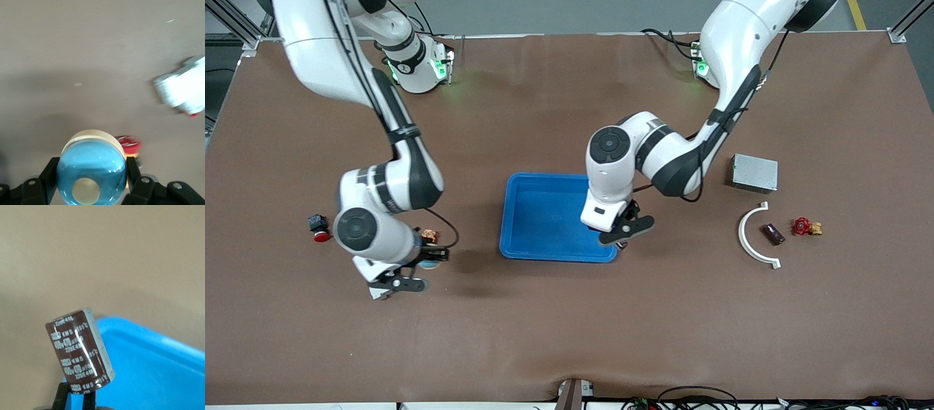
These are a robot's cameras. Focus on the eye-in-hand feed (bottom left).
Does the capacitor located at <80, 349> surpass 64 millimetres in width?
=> No.
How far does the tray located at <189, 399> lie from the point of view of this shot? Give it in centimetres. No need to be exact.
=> 29 centimetres, roughly.
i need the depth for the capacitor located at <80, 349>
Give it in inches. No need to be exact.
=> Maybe 5 inches.
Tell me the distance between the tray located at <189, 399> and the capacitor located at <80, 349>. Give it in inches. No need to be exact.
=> Approximately 8 inches.
